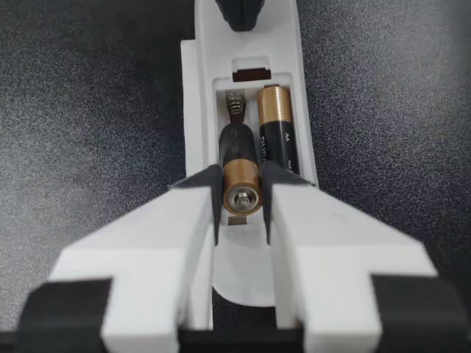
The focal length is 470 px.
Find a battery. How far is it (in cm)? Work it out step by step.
Position in the image: (275, 115)
Opposite edges: (260, 132), (293, 128)
Size in the image = √((293 − 260)² + (132 − 128)²) = 33 px
Physical size ≈ 1.3 cm
Depth = focal length × physical size ÷ size in the image = 470 × 1.3 ÷ 33 = 18.5 cm
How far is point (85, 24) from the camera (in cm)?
23.5
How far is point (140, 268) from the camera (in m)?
0.07
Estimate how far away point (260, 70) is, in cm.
19.4
